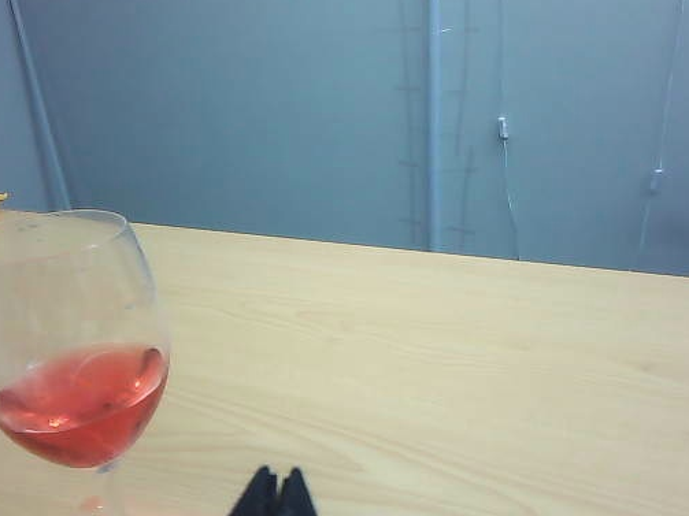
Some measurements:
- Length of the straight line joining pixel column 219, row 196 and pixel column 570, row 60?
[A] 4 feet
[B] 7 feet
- [A] 4 feet
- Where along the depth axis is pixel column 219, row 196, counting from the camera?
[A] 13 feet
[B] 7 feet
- [B] 7 feet
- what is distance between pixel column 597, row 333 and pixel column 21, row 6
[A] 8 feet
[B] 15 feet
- [A] 8 feet
